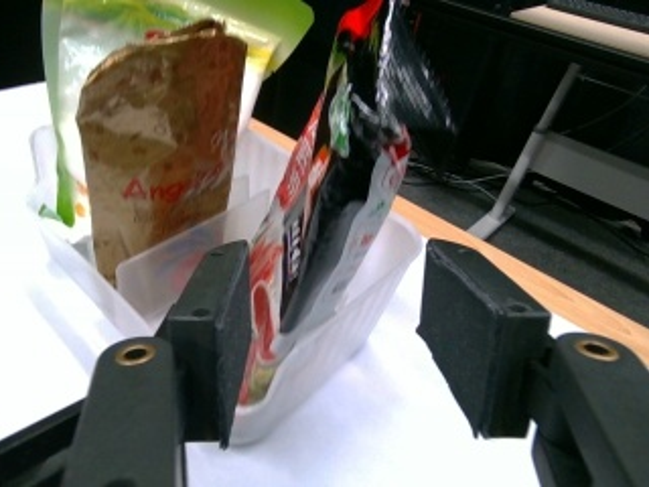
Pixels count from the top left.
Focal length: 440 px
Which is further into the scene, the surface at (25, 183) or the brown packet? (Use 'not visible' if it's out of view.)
In this photo, of the surface at (25, 183) and the brown packet, the more distant one is the surface at (25, 183).
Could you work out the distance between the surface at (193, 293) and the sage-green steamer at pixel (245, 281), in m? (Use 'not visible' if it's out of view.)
not visible
